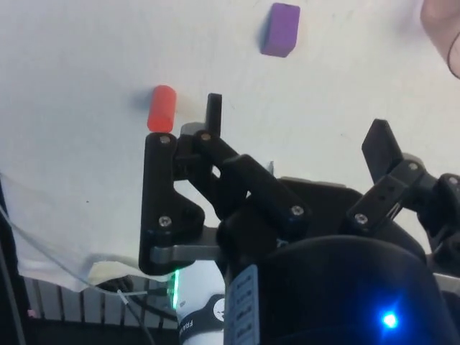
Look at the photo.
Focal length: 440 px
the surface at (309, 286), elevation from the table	0.390 m
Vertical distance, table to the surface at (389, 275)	0.387 m
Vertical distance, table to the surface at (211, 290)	0.094 m
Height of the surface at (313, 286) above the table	0.390 m
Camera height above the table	0.449 m
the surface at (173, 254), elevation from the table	0.362 m
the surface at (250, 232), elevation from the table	0.362 m
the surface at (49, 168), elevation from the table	0.000 m
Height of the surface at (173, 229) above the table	0.358 m
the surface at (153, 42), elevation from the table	0.000 m
